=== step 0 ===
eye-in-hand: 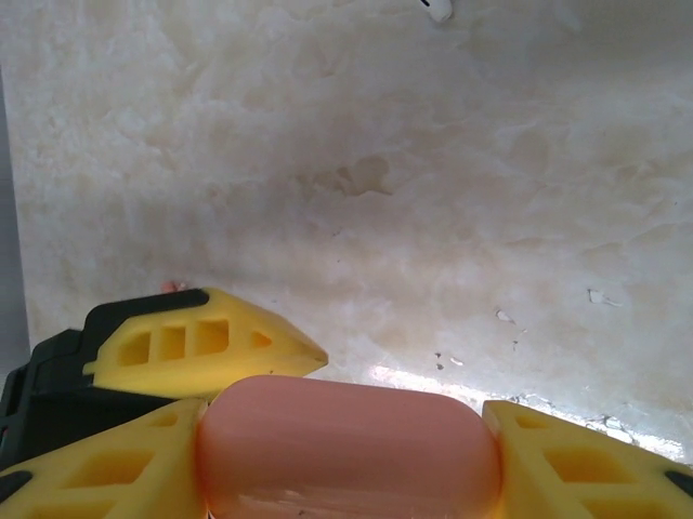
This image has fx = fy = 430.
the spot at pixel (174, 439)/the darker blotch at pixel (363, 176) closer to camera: The spot at pixel (174, 439)
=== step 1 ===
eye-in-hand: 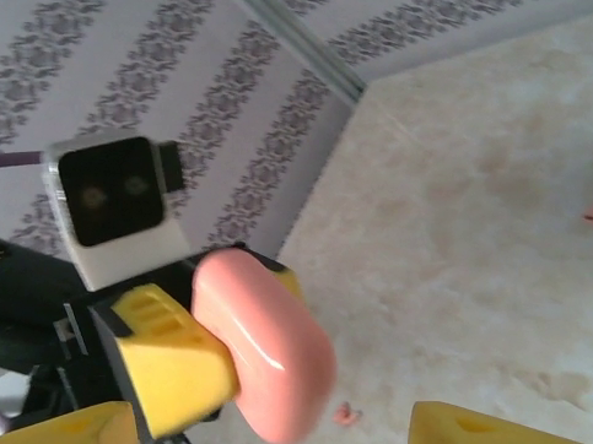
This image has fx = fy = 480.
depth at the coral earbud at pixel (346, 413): 53.0 centimeters
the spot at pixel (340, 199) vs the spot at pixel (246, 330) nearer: The spot at pixel (246, 330)
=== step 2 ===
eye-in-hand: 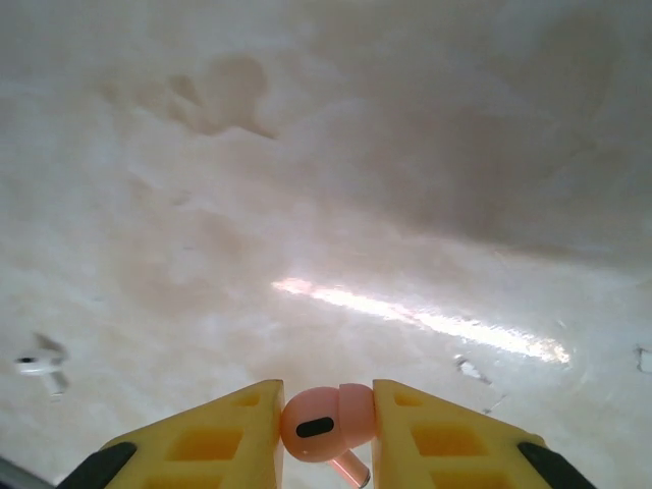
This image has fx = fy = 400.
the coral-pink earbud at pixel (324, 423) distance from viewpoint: 7.9 centimeters
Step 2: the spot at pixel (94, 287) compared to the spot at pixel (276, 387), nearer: The spot at pixel (276, 387)
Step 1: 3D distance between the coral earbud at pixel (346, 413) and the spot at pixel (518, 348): 19.9 centimeters
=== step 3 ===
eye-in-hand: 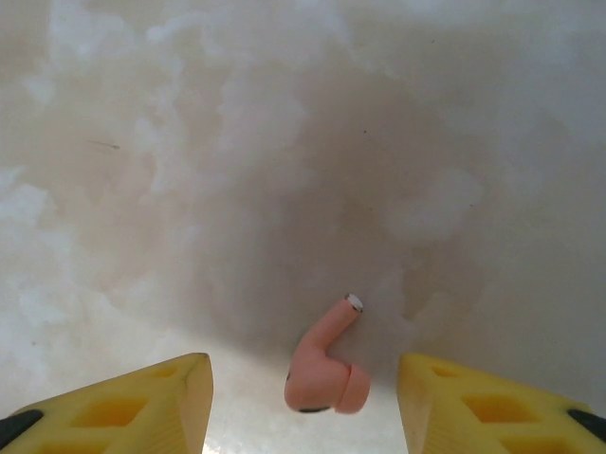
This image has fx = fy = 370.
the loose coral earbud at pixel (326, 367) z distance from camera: 9.9 centimeters
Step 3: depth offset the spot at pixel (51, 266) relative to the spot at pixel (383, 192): 2.2 centimeters
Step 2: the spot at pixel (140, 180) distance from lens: 16.6 centimeters
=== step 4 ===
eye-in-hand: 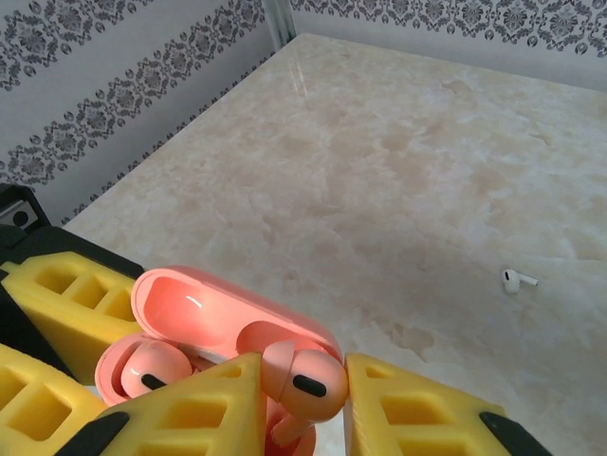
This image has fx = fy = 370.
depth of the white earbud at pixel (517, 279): 35.4 centimeters
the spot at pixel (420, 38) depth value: 61.6 centimeters
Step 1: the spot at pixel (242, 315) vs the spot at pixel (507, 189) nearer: The spot at pixel (242, 315)
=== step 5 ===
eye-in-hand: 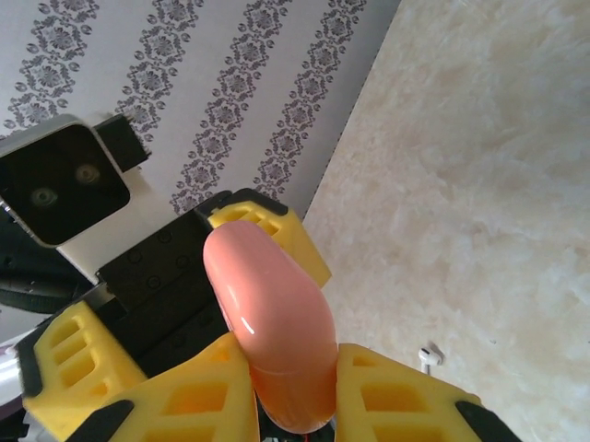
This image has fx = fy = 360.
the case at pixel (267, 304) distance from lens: 7.8 centimeters
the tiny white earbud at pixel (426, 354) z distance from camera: 36.0 centimeters
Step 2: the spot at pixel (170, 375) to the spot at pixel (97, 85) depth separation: 4.2 centimeters
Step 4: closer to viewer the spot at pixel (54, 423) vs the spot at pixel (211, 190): The spot at pixel (54, 423)
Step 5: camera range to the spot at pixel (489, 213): 36.1 centimeters
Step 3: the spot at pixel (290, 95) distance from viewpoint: 10.8 centimeters
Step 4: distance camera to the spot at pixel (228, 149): 59.3 centimeters
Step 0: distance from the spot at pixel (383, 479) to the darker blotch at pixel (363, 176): 23.9 centimeters
